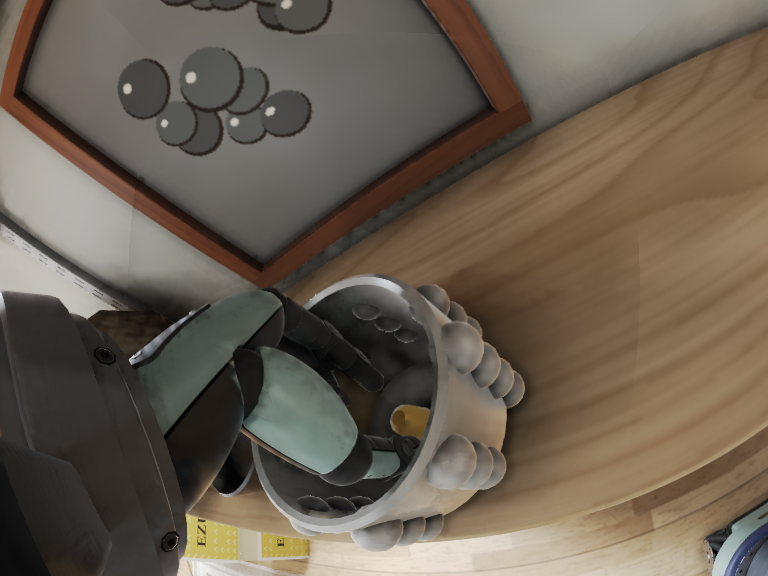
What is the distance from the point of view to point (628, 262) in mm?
133

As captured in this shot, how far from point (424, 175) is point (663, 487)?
3.252 feet

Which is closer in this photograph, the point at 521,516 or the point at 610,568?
the point at 521,516

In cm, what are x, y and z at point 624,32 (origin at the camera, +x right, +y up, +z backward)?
(18.9, 20.1, -14.8)

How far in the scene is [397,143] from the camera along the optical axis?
229 millimetres

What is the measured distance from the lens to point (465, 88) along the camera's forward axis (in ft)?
0.64

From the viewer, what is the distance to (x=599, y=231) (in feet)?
0.50

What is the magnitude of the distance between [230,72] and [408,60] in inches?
4.74

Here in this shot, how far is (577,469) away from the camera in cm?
10.7

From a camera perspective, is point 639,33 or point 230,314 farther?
point 639,33

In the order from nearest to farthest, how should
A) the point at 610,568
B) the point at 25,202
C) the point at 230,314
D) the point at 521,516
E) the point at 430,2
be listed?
the point at 230,314
the point at 521,516
the point at 430,2
the point at 25,202
the point at 610,568

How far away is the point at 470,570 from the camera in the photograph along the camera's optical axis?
72.2 centimetres

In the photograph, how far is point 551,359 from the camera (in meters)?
0.14

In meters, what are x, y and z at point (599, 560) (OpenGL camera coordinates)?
(0.588, -0.744, -0.524)

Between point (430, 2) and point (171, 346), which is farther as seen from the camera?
point (430, 2)

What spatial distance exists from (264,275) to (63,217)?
261 mm

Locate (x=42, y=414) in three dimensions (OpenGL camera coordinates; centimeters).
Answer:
(-3.8, -1.4, -2.0)

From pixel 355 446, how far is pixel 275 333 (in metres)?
0.04

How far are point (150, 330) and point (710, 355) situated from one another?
16.41 inches

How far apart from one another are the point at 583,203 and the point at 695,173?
0.08 m

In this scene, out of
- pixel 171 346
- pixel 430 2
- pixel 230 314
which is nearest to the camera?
pixel 171 346

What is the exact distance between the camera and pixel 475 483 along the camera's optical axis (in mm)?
88

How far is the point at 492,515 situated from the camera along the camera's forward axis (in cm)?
11.9
